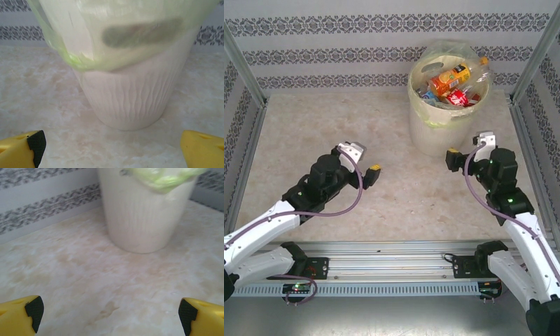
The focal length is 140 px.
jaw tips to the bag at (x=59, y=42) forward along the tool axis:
128 millimetres
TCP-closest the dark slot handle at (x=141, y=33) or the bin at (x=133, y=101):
The dark slot handle
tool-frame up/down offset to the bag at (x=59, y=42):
Up by 44 millimetres
